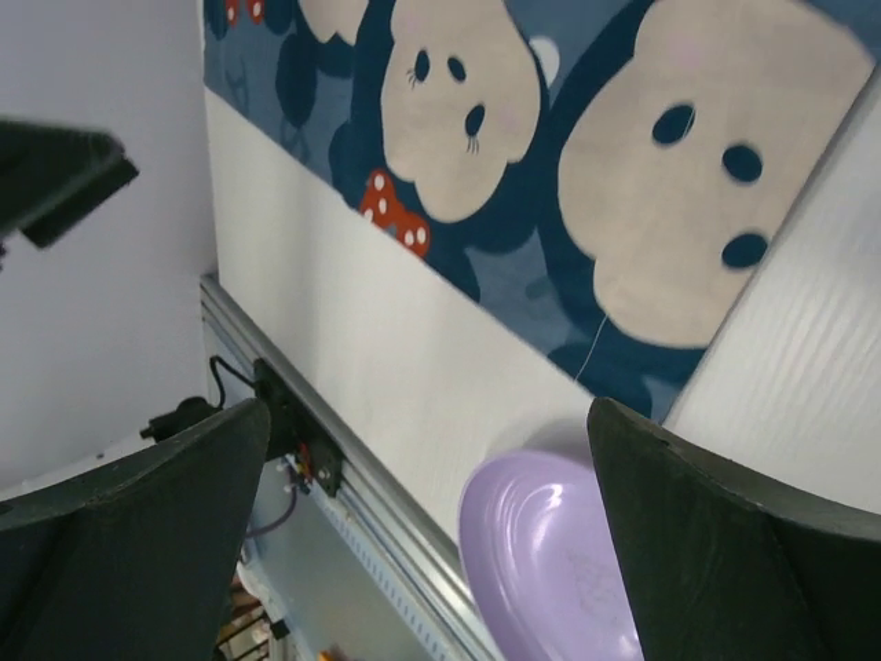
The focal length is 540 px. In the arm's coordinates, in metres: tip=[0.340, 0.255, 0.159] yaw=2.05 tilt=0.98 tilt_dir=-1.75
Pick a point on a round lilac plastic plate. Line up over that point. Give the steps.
Round lilac plastic plate: at (537, 551)
Where the gripper would land: (673, 315)
Offset right in the picture ≈ -0.068 m
Offset up in the picture ≈ -0.181 m
Picture right, in the arm's axes = (cos(yaw), sin(yaw)) = (cos(2.05), sin(2.05)) = (-0.461, 0.887)
Picture up, in the arm's axes = (-sin(yaw), cos(yaw)) = (-0.887, -0.461)
Move = offset right × picture right + offset up × picture up = -0.068 × (-0.461, 0.887) + (-0.181) × (-0.887, -0.461) = (0.192, 0.023) m
Target = tip + move = (0.340, 0.255) + (0.192, 0.023) = (0.532, 0.278) m
Length of the move = √(0.192² + 0.023²) = 0.193 m
Lined up before moving (within 0.02 m)? 0.193 ≥ 0.02, so no
